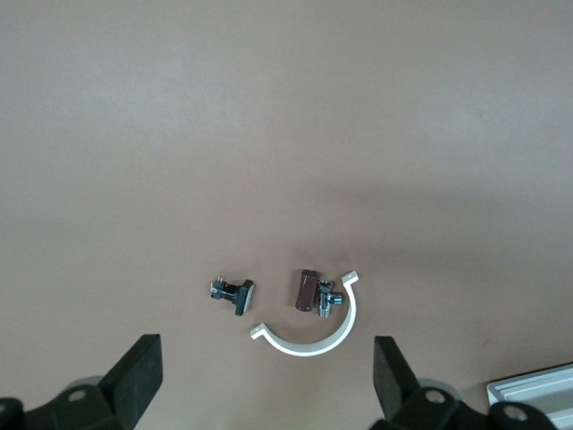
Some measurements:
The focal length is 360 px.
### Point (352, 342) vs point (406, 41), which is nearer the lens?
point (406, 41)

### Estimate depth: point (66, 233). No need to be exact.
564 mm

### Estimate the camera's range to point (403, 103). No need to be exact.
534 mm

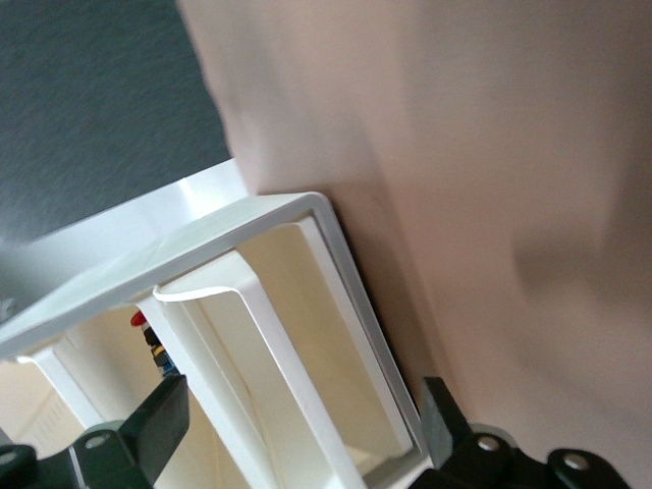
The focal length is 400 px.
### Point (424, 199) vs point (243, 162), which is nearer the lens?
point (424, 199)

### Estimate depth: point (476, 65). No need to be exact.
125 mm

### Estimate the camera's range to point (256, 131). No need to be exact.
458 mm

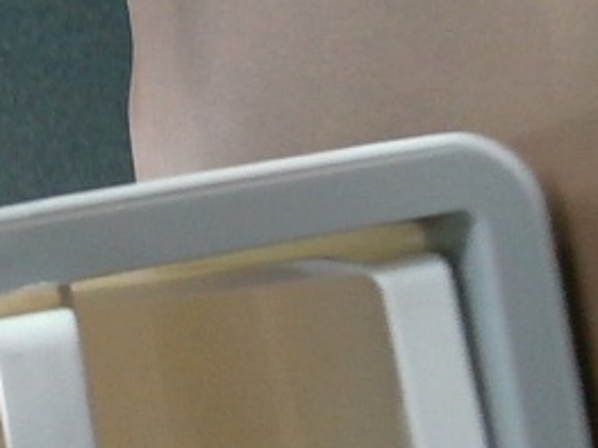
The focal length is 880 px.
### Point (312, 135) vs point (549, 35), which is nearer the lens?
point (549, 35)

### Estimate depth: point (239, 89). No need to be exact.
326 mm

### Estimate the camera's range to point (401, 330). No need to be exact.
153 mm

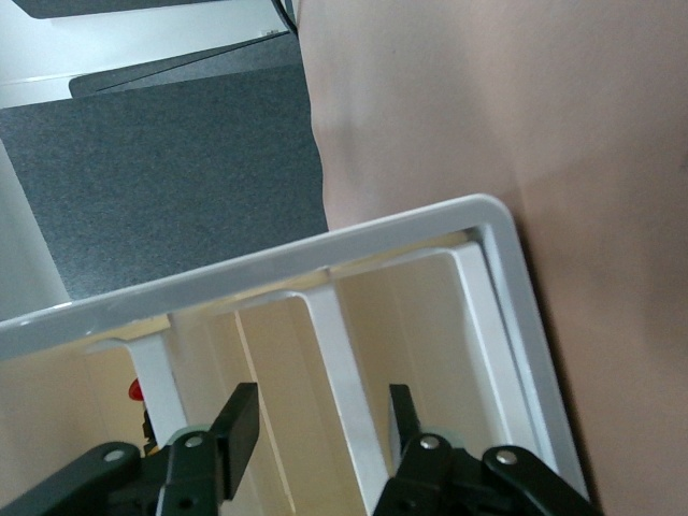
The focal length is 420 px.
### Point (260, 469) vs point (606, 202), which is nearer the lens?
point (606, 202)

### Estimate depth: point (577, 425). No need to be exact.
178 mm

### Estimate the camera's range to point (369, 354). No need to be exact.
259 mm

